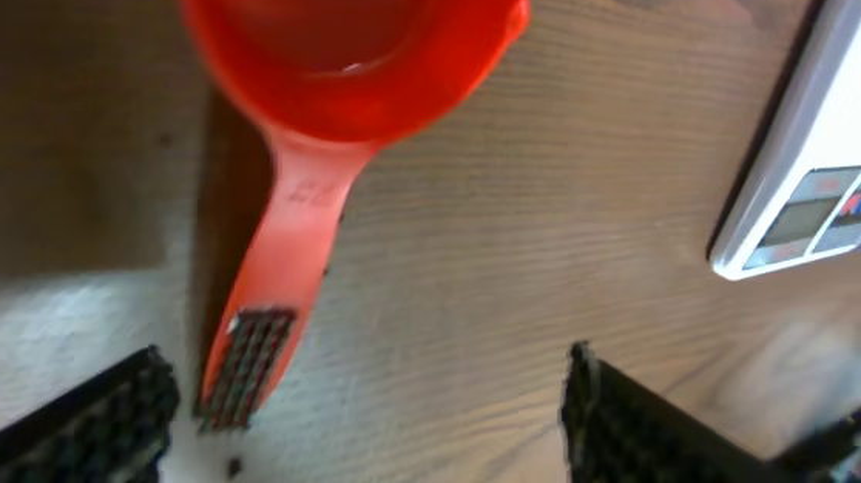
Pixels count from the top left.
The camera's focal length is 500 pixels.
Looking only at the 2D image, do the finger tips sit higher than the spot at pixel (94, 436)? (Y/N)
Y.
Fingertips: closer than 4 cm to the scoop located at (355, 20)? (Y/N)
N.
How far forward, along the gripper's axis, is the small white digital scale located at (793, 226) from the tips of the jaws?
14.4 cm.
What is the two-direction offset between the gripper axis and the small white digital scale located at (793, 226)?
20.6 cm right, 4.3 cm down.
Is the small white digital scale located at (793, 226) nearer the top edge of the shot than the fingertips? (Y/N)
Y.
